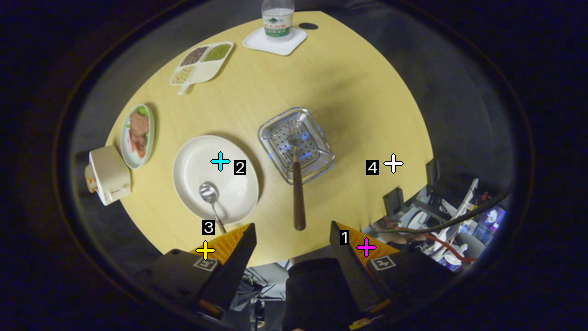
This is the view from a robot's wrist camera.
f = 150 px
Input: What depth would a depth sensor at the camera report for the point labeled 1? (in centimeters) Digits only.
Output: 9
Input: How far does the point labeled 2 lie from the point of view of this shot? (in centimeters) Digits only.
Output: 27
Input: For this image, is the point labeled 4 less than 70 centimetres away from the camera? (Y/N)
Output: Y
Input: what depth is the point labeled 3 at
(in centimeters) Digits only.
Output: 8
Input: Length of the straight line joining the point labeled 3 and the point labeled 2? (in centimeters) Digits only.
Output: 23
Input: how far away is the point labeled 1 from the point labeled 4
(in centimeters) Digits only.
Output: 29
